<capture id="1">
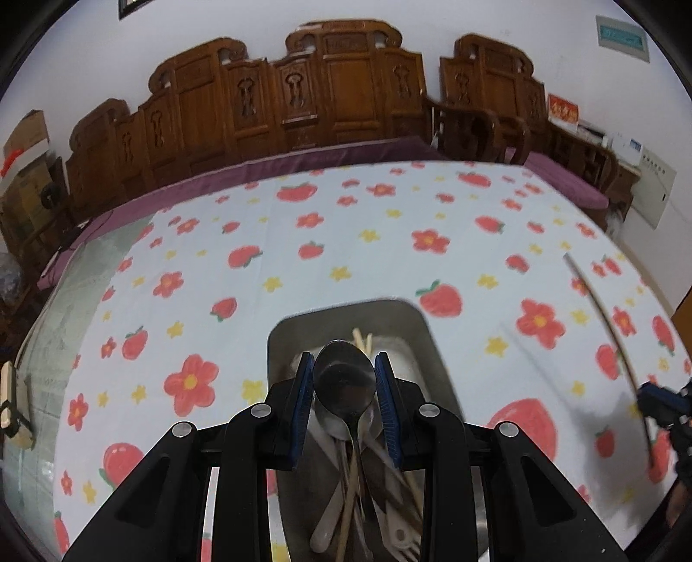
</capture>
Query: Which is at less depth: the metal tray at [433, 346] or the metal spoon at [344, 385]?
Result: the metal spoon
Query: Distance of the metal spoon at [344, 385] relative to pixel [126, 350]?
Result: 31.9 cm
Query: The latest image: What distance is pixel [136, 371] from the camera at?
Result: 23.5 cm
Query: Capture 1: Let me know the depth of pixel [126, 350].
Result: 25.5 cm
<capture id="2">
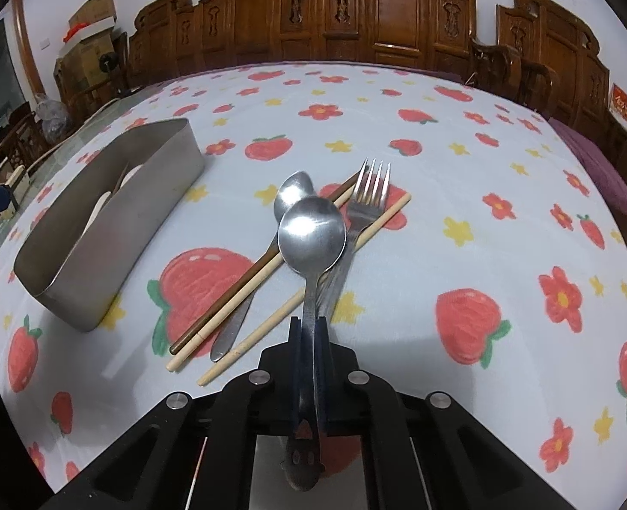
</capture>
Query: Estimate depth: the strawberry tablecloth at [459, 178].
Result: 21.2 cm
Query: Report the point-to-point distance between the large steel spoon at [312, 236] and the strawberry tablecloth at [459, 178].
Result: 16.5 cm
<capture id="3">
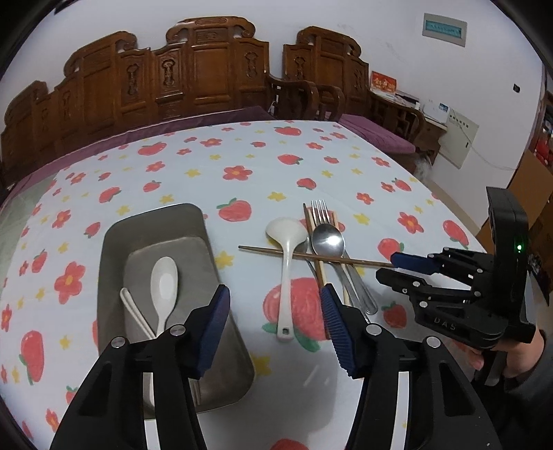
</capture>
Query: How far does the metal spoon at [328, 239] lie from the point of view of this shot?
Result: 25.2 cm
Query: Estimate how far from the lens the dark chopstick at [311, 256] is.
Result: 25.3 cm
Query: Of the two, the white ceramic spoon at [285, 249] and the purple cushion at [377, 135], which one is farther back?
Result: the purple cushion
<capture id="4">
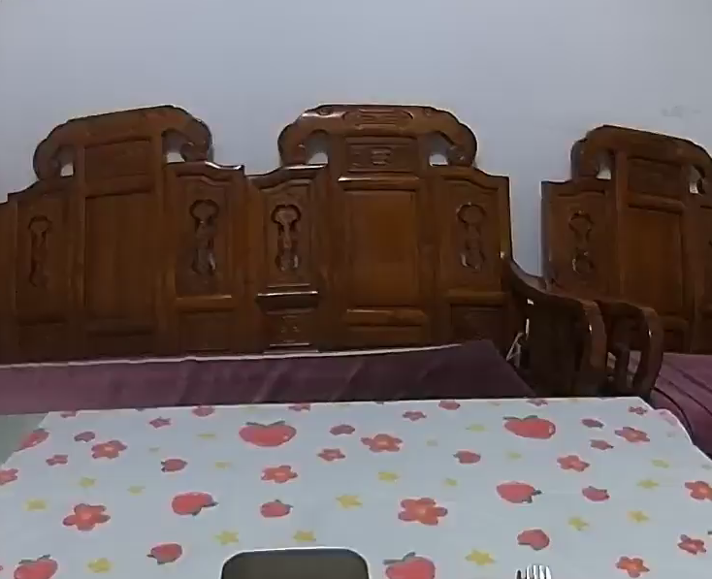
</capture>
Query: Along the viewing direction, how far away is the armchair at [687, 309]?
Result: 159.1 cm
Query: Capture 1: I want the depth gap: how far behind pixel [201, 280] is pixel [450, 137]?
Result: 49.7 cm
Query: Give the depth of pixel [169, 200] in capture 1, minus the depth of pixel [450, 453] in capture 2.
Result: 81.6 cm
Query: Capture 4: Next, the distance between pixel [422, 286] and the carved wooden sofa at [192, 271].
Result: 60.5 cm
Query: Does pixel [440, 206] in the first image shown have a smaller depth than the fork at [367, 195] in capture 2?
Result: no
